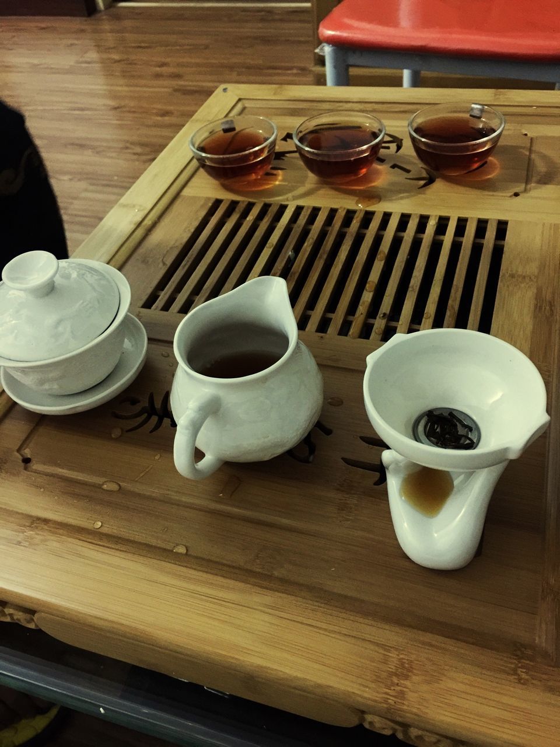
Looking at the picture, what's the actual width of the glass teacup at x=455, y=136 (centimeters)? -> 6.6 cm
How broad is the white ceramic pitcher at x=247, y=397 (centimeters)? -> 7.4 cm
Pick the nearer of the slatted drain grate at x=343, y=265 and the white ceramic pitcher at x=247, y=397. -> the white ceramic pitcher
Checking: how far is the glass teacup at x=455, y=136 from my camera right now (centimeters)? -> 72.9 cm
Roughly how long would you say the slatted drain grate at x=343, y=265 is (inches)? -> 8.4 in
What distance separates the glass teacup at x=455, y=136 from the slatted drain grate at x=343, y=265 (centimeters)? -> 15.2 cm
